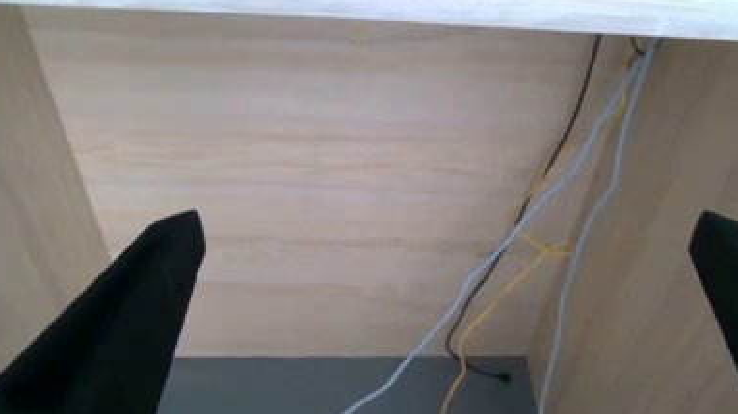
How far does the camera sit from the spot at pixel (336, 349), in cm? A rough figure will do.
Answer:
That's 121 cm.
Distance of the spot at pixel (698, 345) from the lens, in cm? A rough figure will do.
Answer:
Roughly 66 cm.
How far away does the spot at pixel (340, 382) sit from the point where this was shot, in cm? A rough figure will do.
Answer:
Maybe 116 cm.
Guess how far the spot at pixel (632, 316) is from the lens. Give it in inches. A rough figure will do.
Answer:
I'd say 32 in.
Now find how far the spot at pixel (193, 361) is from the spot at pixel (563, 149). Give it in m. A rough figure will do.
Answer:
roughly 0.76 m
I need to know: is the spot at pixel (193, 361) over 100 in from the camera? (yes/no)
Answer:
no
